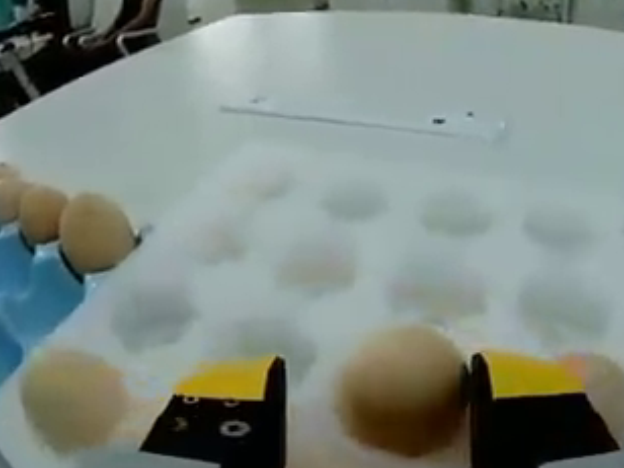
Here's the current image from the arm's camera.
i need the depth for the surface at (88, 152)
roughly 405 millimetres
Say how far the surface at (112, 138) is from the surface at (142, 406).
roughly 367 millimetres
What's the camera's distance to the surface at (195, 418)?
roughly 75 millimetres
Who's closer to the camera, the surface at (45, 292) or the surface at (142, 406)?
the surface at (142, 406)
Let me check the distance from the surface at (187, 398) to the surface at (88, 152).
roughly 402 millimetres
